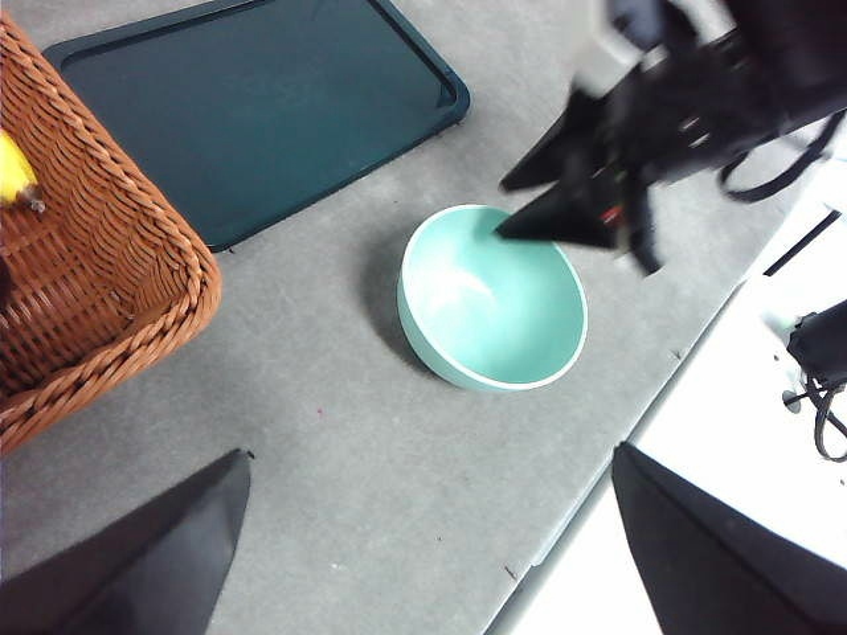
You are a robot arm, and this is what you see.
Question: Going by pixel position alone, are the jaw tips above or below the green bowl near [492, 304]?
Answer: below

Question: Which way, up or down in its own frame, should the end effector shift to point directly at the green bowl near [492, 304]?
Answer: down

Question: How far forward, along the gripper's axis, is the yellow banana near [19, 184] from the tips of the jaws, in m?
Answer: approximately 0.184 metres

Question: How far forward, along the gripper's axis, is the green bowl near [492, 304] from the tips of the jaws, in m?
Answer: approximately 0.292 metres

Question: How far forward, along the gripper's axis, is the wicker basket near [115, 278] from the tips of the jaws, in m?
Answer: approximately 0.195 metres

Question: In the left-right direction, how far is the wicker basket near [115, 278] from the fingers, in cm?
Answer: left: 16.5 centimetres

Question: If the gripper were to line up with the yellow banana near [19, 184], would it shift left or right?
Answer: left

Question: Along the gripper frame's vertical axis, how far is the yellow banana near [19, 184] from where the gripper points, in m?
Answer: up: 0.031 metres

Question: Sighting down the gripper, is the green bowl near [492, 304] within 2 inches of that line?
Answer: no

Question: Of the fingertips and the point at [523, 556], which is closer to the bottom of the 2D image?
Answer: the point at [523, 556]

